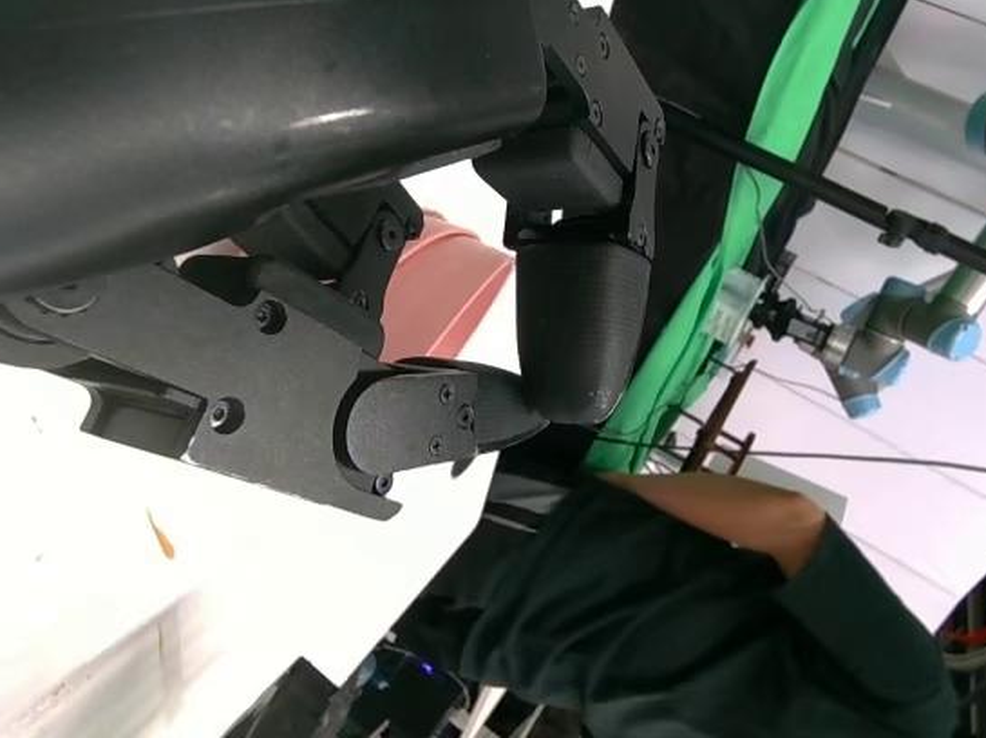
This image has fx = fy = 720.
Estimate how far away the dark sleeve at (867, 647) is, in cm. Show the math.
True size ~ 10.3 cm
Opposite edges: (843, 670), (907, 611)
Apparent size = sqrt((907 - 843)**2 + (670 - 611)**2) = 87 px
Distance = focal length * true size / apparent size = 720 * 10.3 / 87 = 85.2 cm
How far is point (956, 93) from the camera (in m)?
1.698
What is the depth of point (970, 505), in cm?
200.8
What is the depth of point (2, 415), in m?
0.229
